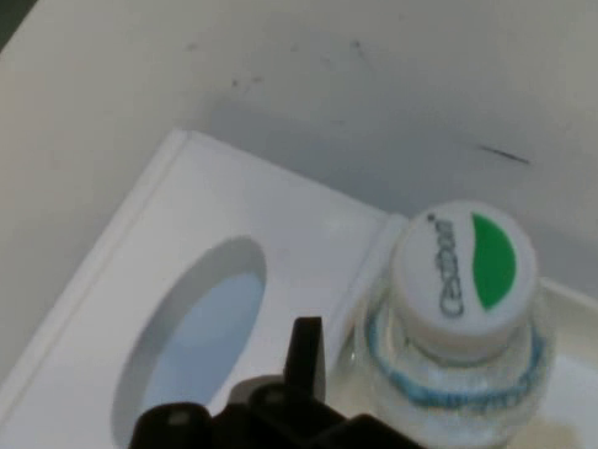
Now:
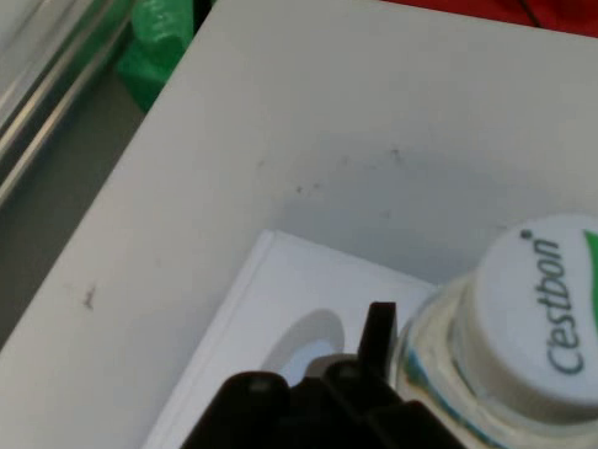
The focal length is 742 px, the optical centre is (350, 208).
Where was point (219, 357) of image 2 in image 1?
[105, 290]
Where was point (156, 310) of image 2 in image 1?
[47, 222]
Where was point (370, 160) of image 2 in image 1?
[325, 54]
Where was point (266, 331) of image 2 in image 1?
[169, 260]
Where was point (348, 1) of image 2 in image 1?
out of view
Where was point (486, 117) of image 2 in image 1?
[470, 11]
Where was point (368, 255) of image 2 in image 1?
[313, 171]
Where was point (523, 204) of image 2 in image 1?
[506, 121]
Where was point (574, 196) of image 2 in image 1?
[568, 114]
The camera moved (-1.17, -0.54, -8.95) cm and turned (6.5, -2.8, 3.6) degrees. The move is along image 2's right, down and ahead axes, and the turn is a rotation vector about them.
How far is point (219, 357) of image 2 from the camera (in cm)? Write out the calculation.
Same point in image 1: (105, 290)
Lens distortion: small
With the camera's turn undone = (105, 290) rotated by (-6.5, 2.8, -3.6) degrees = (148, 389)
Parallax in x = 148 - 219 = -71 px
Pixels from centre = 148 - 350 = -202 px
Depth = (focal length × move right - pixels from centre × move ahead) / parallax = (742 × (-1.17) - (-202) × (-8.95)) / (-71) = (-868.14 - 1807.9) / (-71) = -2676.04 / (-71) = 37.7 cm
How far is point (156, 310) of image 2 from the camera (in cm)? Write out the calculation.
Same point in image 1: (47, 222)
Lens distortion: small
With the camera's turn undone = (47, 222) rotated by (-6.5, 2.8, -3.6) degrees = (90, 323)
Parallax in x = 90 - 156 = -66 px
Pixels from centre = 90 - 350 = -260 px
Depth = (focal length × move right - pixels from centre × move ahead) / parallax = (742 × (-1.17) - (-260) × (-8.95)) / (-66) = (-868.14 - 2327) / (-66) = -3195.14 / (-66) = 48.4 cm
